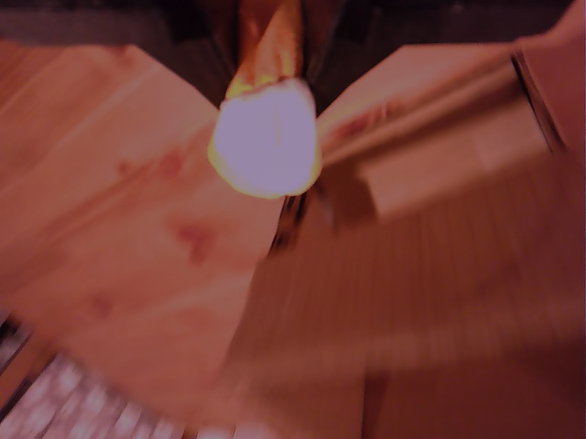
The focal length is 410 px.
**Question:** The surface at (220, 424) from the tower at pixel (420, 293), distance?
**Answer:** 622 millimeters

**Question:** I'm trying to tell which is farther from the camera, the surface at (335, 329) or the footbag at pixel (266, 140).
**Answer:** the surface at (335, 329)

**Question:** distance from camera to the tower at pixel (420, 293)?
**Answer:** 146 millimeters

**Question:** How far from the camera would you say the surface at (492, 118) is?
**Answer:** 244 millimeters

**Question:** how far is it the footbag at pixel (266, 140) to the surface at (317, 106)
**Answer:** 23 millimeters

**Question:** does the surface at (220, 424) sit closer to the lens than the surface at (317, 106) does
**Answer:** no

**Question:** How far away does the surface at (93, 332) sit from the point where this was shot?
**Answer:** 546 millimeters

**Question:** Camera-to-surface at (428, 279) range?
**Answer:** 149 millimeters

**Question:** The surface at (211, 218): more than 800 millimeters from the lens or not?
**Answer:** no

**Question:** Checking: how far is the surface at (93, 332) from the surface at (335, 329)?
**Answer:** 491 millimeters

